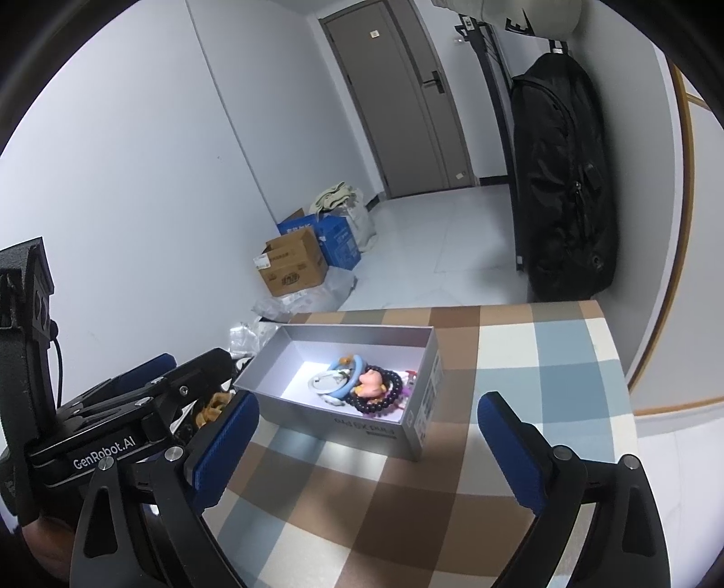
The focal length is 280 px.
Q1. Depth to the point at <442, 124>, please.
a: 307 cm
b: 185 cm
A1. b

Q2. Depth to the point at <361, 458>, please.
a: 22 cm
b: 30 cm
c: 42 cm
A2. a

Q3. Depth to the point at <495, 293>, please.
a: 98 cm
b: 171 cm
c: 298 cm
A3. a

